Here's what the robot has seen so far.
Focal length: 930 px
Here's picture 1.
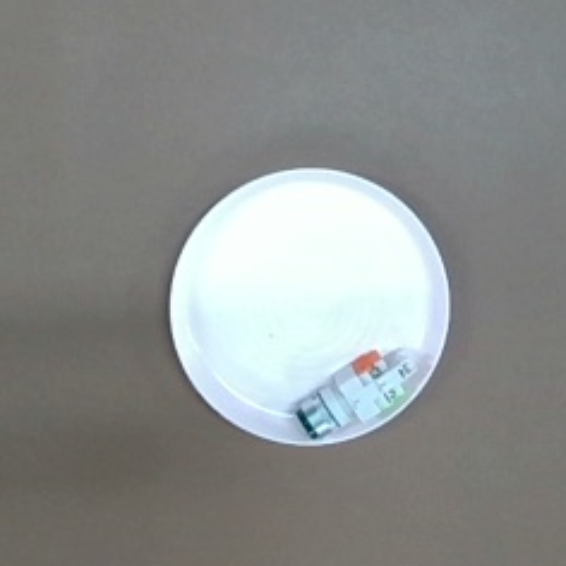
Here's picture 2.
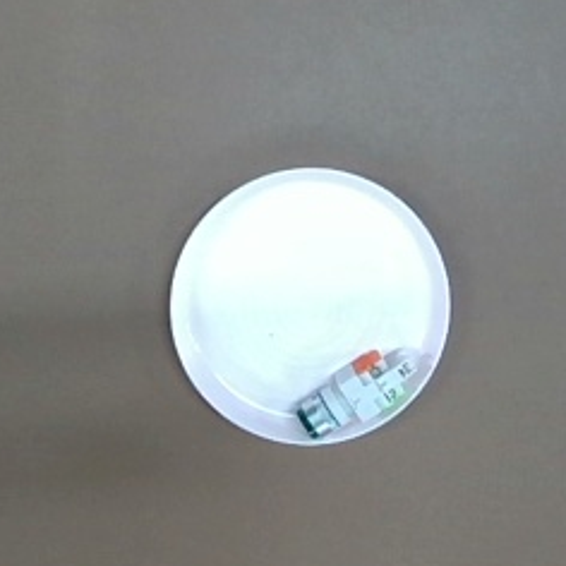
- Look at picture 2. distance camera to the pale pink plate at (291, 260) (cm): 62.2
